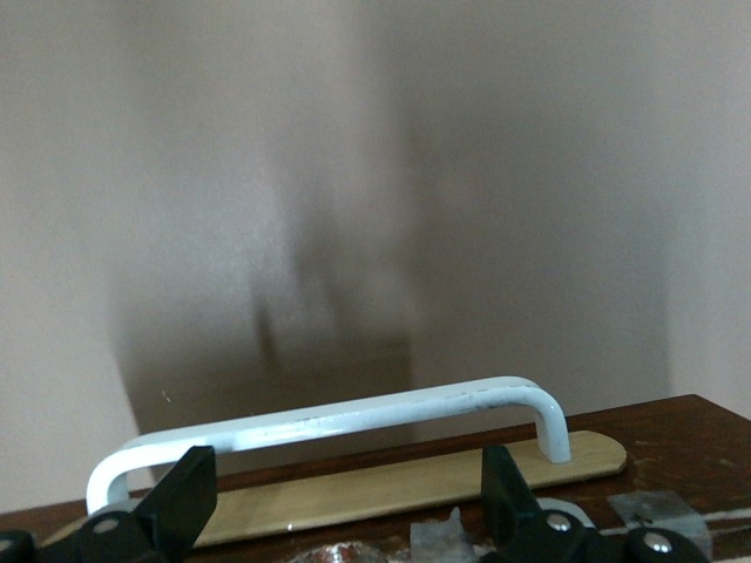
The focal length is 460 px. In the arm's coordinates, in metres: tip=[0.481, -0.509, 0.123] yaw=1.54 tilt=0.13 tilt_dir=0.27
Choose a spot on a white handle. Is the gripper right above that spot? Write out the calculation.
White handle: at (347, 416)
Where the gripper would land: (355, 341)
Error right in the picture ≈ -0.001 m
Error up in the picture ≈ 0.018 m (as if seen from straight overhead; perspective puts the point's pixel below the landing spot)
Picture right, in the arm's axes = (cos(yaw), sin(yaw)) = (cos(1.54), sin(1.54)) = (0.031, 1.000)
Picture up, in the arm's axes = (-sin(yaw), cos(yaw)) = (-1.000, 0.031)
Move = error right * picture right + error up * picture up = -0.001 * (0.031, 1.000) + 0.018 * (-1.000, 0.031) = (-0.018, 0.000) m
Target = tip + move = (0.481, -0.509) + (-0.018, 0.000) = (0.463, -0.509) m
Length of the move = sqrt((-0.018)^2 + 0.000^2) = 0.018 m
Lined up (within 0.02 m)? 0.018 < 0.02, so yes
